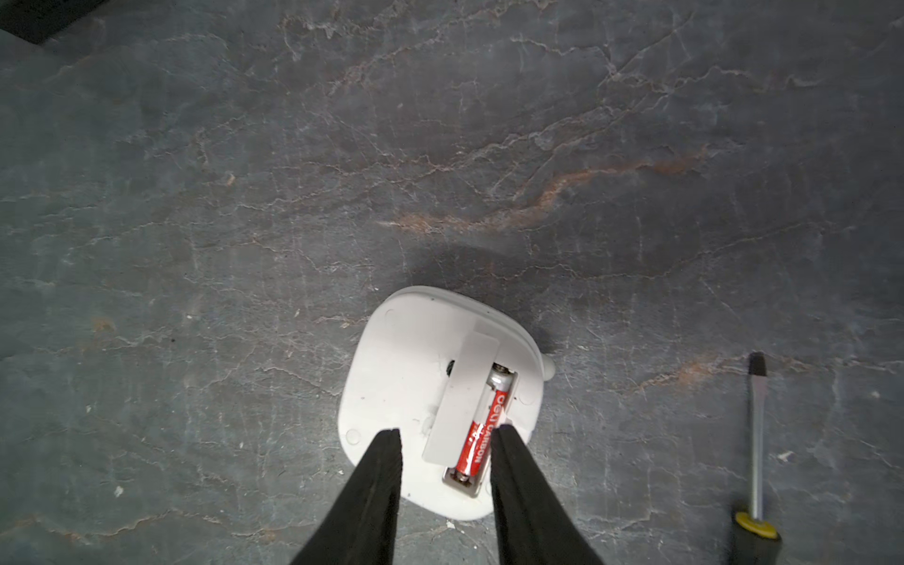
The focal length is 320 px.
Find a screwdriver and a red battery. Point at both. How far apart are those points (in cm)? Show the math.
Screwdriver: at (754, 536), depth ≈ 14.7 cm
Red battery: at (488, 415), depth ≈ 14.1 cm
Difference across the image ≈ 13.7 cm
Depth difference = 14.7 - 14.1 = 0.6 cm
Straight-line distance = √(difference across the image² + depth difference²) = √(13.7² + 0.6²) = 13.7 cm
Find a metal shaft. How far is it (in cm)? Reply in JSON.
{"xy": [758, 379], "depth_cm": 15.5}
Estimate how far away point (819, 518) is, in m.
0.15
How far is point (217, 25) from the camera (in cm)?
20.6
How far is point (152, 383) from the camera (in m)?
0.22
